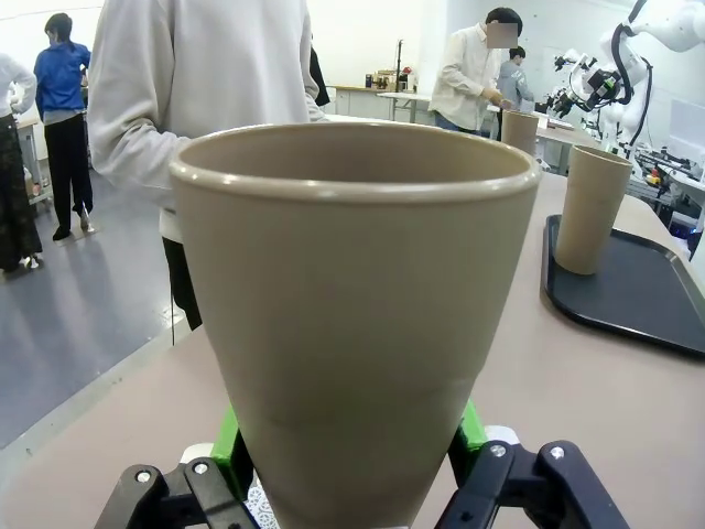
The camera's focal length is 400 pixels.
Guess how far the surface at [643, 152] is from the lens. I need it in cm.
About 221.8 cm.
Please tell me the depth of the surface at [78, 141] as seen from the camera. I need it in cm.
About 229.7 cm.
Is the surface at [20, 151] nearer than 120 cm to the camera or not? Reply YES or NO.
NO.
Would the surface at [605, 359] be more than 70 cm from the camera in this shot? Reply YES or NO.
NO.
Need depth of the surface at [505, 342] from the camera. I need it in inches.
About 14.0 in.
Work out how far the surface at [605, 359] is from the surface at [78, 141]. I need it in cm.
About 313.3 cm.
